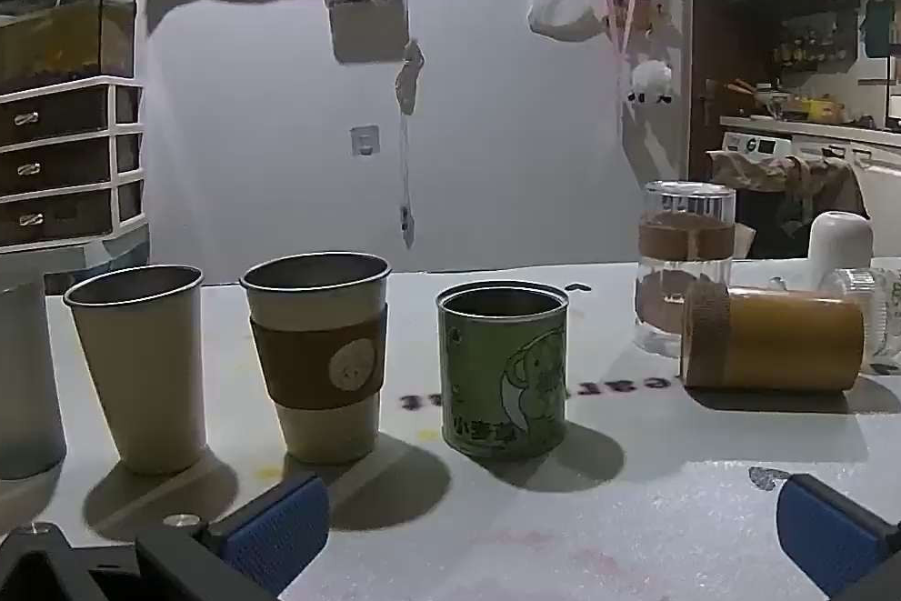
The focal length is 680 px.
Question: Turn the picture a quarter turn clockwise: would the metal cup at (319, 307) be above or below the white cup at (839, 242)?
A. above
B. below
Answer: A.

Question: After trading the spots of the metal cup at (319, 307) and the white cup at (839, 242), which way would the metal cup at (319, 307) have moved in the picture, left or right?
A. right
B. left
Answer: A.

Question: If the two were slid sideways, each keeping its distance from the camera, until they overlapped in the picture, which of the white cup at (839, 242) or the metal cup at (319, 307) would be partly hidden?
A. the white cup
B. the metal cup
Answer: A.

